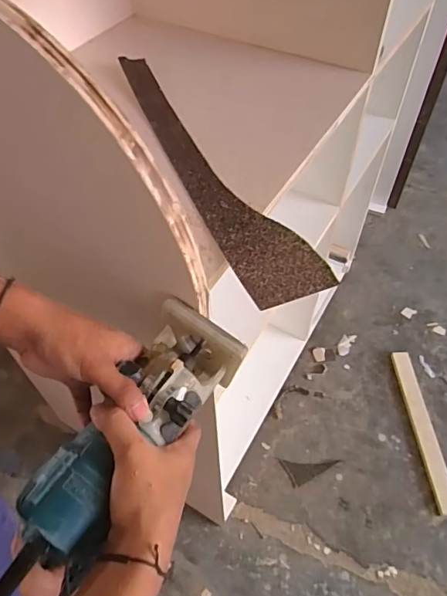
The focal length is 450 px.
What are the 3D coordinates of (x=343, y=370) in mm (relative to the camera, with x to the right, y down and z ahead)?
(383, 231, 1457)

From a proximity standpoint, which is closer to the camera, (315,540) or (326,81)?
(326,81)

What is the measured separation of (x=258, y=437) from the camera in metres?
1.31

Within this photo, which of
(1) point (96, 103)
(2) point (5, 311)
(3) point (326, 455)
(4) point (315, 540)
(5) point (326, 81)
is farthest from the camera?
(3) point (326, 455)

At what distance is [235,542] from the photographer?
115.5cm

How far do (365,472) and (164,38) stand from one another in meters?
1.19

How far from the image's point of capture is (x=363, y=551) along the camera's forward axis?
1149 mm

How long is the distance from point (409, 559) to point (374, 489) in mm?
172

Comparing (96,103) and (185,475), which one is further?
(185,475)

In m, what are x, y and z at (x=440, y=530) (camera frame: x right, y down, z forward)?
(0.558, 0.598, 1.180)

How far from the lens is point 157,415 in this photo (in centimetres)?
37.2

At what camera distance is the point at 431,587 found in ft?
3.63

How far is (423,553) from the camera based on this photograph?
1149 mm

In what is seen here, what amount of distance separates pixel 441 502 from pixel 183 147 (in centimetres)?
114.9

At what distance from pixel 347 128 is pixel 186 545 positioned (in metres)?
1.04

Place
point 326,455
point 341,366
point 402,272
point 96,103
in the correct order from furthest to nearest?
point 402,272 > point 341,366 > point 326,455 > point 96,103

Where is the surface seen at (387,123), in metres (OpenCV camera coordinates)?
(0.430, -0.457, 1.183)

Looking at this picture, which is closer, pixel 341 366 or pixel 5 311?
pixel 5 311

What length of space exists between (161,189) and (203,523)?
42.15 inches

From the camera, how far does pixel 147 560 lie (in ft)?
1.00

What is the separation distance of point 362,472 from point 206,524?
44.9cm

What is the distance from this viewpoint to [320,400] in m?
1.39

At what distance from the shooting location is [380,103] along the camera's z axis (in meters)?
1.34
